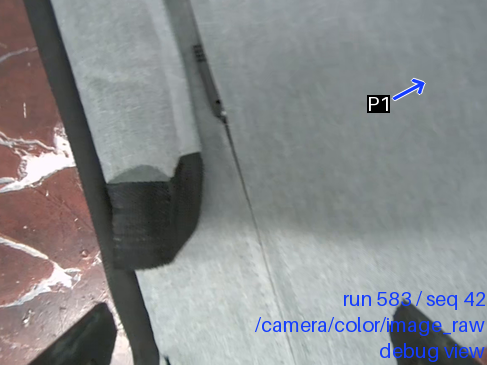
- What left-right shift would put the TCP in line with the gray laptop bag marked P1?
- right 9.0 cm
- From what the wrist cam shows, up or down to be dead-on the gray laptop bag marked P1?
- up
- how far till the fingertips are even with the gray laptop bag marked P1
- 9.0 cm
